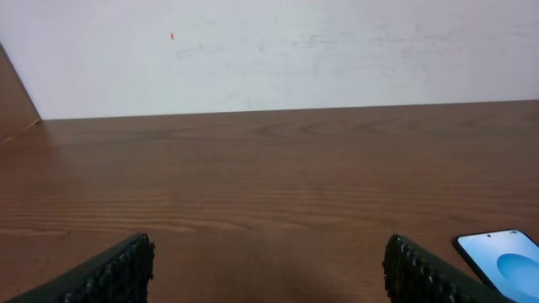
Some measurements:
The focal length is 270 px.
### Distance from the end of the fingers to the phone at x=500, y=252, please. [centimetres] Return JSON.
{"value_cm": 29.4}

